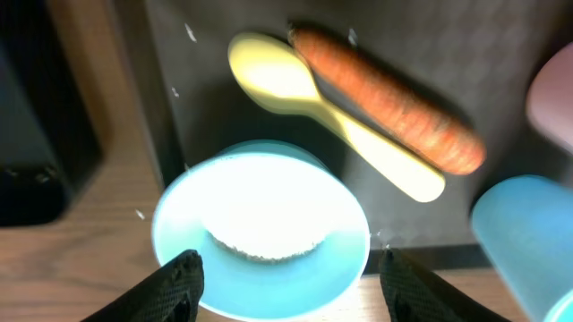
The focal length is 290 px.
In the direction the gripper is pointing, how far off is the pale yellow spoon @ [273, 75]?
3.6 inches
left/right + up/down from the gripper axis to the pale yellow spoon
Left 0.3 inches / up 1.8 inches
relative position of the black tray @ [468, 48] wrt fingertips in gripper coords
Right 3.9 inches / up 2.3 inches / forward 3.9 inches
